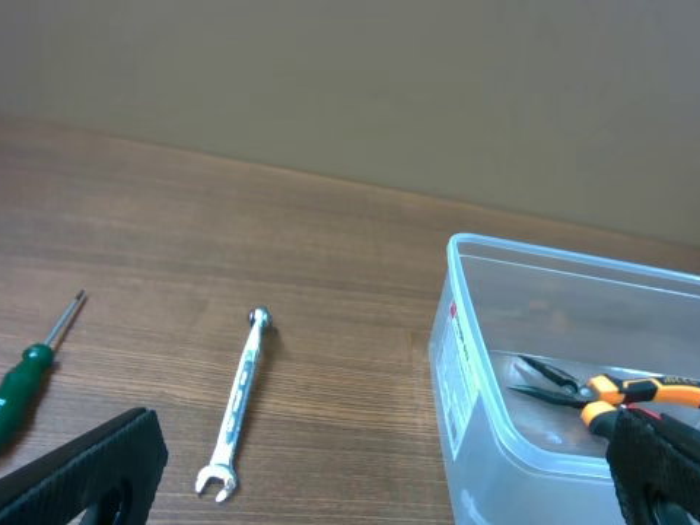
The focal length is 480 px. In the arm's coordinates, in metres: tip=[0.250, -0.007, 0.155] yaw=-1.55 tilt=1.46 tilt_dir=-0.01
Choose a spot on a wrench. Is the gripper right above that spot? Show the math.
Wrench: pixel (241, 394)
Spot straight below the gripper: below the picture
Error right in the picture ≈ -0.055 m
Error up in the picture ≈ 0.137 m
Picture right, in the arm's axes = (cos(yaw), sin(yaw)) = (cos(-1.55), sin(-1.55)) = (0.021, -1.000)
Picture up, in the arm's axes = (-sin(yaw), cos(yaw)) = (1.000, 0.021)
Move = error right × picture right + error up × picture up = -0.055 × (0.021, -1.000) + 0.137 × (1.000, 0.021) = (0.136, 0.058) m
New position = tip + move = (0.250, -0.007) + (0.136, 0.058) = (0.386, 0.051) m
Distance to move = √(0.136² + 0.058²) = 0.148 m
Lined up (within 0.02 m)? 0.148 ≥ 0.02, so no
